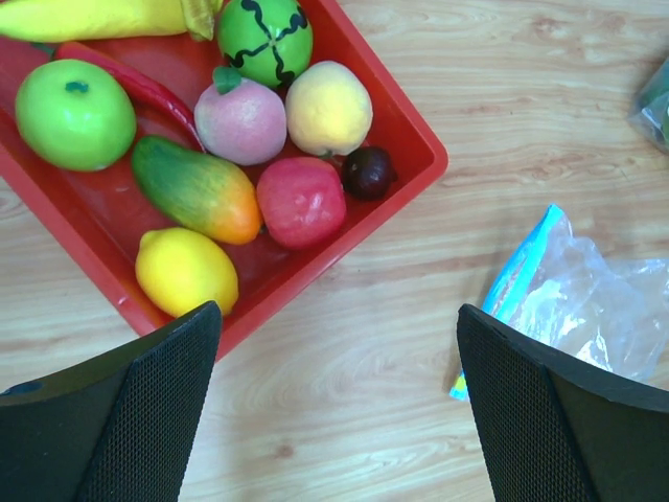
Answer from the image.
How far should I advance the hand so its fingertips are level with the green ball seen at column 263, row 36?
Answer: ~25.8 cm
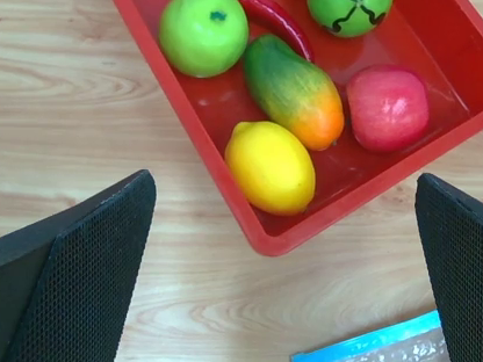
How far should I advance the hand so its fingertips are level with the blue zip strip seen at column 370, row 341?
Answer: ~2.6 cm
